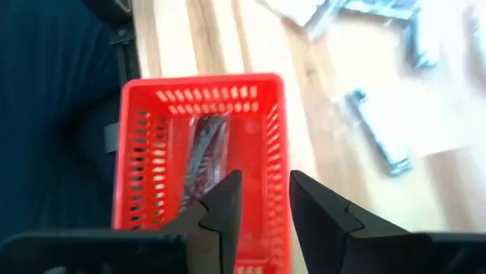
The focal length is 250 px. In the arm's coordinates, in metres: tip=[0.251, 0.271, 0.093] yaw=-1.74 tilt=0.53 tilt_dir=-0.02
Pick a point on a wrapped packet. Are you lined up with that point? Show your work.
Wrapped packet: pixel (205, 152)
Spot straight below the gripper: (266, 180)
Gap right in the image ≈ -0.051 m
Gap up in the image ≈ 0.024 m
Image right, in the arm's axes = (cos(yaw), sin(yaw)) = (cos(-1.74), sin(-1.74)) = (-0.168, -0.986)
Image up, in the arm's axes = (-sin(yaw), cos(yaw)) = (0.986, -0.168)
Move = gap right × image right + gap up × image up = -0.051 × (-0.168, -0.986) + 0.024 × (0.986, -0.168) = (0.032, 0.046) m
Target = tip + move = (0.251, 0.271) + (0.032, 0.046) = (0.283, 0.317) m
Length of the move = √(0.032² + 0.046²) = 0.056 m
Lined up (within 0.02 m)? 0.056 ≥ 0.02, so no
